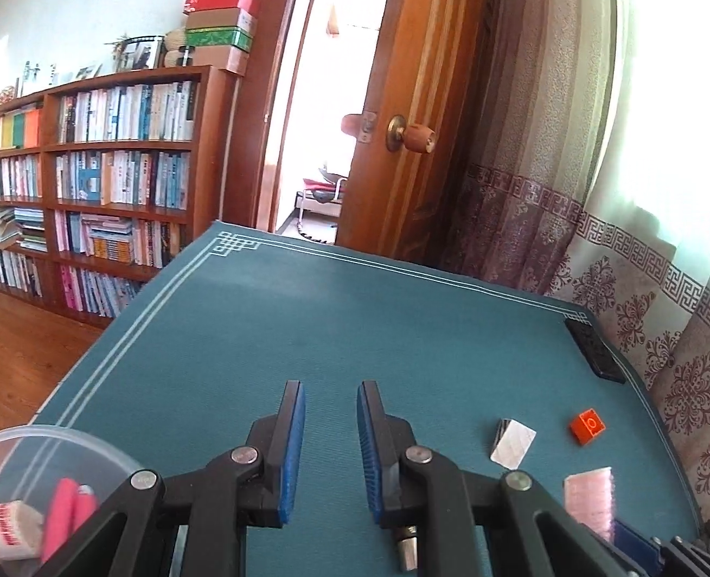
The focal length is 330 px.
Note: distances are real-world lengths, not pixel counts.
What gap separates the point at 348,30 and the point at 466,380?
11.664 feet

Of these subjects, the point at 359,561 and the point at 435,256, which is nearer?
the point at 359,561

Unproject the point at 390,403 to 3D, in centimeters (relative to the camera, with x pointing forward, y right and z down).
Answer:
(28.9, 3.4, 10.3)

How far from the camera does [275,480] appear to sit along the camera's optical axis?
67mm

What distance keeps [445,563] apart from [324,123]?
3091 mm

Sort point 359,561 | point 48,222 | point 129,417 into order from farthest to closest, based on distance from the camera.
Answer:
1. point 48,222
2. point 129,417
3. point 359,561

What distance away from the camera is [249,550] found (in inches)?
5.77

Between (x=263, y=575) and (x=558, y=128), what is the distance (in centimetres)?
79.3

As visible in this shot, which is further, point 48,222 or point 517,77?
point 48,222

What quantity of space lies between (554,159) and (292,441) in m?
0.704

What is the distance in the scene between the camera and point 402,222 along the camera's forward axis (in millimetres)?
769

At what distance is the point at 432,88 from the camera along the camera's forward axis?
24.25 inches

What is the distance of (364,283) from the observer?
18.72 inches

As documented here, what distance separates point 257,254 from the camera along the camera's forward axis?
0.483 m

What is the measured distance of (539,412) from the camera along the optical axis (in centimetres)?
31.4

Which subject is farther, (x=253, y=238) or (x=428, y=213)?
(x=428, y=213)

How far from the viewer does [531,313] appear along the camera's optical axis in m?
0.535

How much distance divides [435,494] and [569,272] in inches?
26.03

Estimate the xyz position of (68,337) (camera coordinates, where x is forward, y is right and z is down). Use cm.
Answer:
(106.0, -126.5, 19.7)

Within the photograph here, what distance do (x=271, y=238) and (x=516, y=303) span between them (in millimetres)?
445

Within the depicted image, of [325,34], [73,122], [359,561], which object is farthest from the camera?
[325,34]

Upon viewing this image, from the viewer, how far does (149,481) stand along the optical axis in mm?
56

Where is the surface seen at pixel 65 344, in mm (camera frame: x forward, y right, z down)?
(1020, -1242, 223)
